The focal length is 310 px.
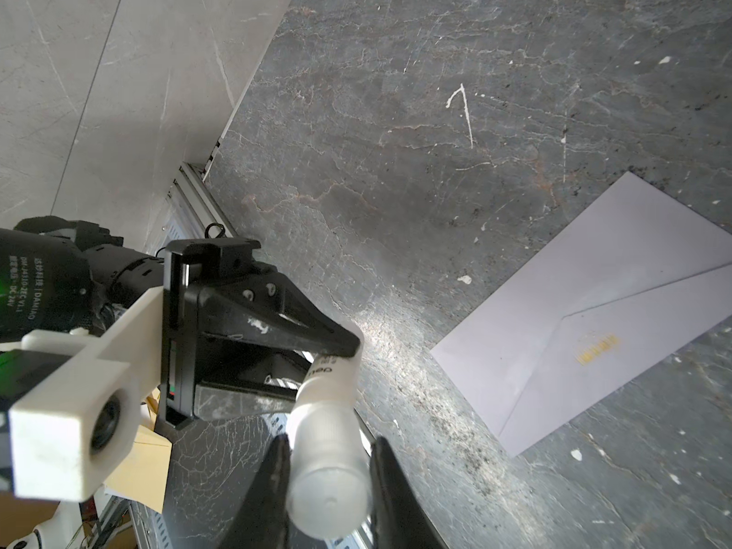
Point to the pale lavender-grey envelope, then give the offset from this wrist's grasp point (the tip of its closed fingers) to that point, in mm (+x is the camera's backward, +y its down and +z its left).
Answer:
(602, 323), offset (-177, -14, -199)

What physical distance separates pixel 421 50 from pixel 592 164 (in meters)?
0.219

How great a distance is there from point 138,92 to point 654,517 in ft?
2.580

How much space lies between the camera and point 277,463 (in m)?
0.077

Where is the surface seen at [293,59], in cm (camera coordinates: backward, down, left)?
(-47.1, -31.5, 11.6)

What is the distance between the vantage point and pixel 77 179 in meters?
0.496

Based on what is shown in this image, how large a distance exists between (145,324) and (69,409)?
60mm

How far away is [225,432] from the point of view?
18.41 inches

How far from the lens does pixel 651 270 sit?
26.1 centimetres

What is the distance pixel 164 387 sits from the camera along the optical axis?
15.7 cm

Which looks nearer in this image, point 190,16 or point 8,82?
point 8,82

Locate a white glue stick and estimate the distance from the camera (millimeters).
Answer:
(331, 375), 132 millimeters

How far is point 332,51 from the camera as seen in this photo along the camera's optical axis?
0.433 metres

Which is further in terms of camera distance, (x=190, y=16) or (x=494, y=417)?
(x=190, y=16)

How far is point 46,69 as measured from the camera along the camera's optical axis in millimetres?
396

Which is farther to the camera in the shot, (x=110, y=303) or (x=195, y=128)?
(x=195, y=128)

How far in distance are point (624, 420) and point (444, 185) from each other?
24.1 cm

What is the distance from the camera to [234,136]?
0.528 meters

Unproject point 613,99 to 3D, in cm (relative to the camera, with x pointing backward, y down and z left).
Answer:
(-28.1, -13.6, -20.4)
